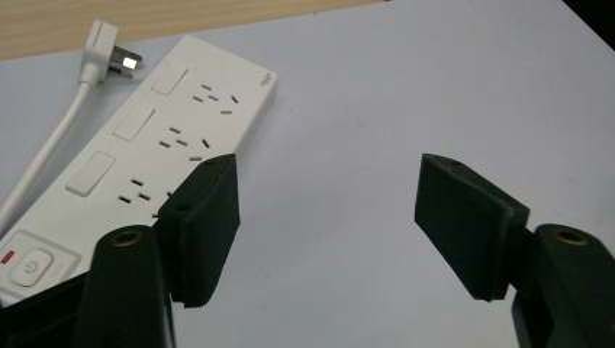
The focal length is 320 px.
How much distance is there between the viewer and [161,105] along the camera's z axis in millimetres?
223

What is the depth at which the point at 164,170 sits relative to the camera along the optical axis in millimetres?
204

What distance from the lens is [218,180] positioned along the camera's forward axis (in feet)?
0.288

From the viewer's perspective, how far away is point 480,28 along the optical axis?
0.386 meters

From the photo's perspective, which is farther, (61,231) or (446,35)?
(446,35)

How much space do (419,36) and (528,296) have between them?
0.347 meters

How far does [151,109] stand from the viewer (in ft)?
0.718

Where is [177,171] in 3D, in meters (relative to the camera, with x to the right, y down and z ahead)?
(-0.085, -0.002, 0.205)

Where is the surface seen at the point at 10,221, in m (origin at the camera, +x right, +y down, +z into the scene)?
(-0.183, 0.029, 0.193)

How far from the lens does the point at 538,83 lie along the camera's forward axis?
0.364 metres

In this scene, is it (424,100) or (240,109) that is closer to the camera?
(240,109)

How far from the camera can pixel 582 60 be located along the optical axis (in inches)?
15.99

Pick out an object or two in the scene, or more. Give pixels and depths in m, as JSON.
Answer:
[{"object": "white plastic power strip", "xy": [155, 148], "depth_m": 0.209}]

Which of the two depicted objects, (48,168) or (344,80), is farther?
(344,80)

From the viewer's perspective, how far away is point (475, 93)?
33.1 centimetres

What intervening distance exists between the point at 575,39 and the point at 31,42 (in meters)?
0.627

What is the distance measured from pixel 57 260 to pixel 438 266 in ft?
0.807

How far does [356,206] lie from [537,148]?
8.40 inches
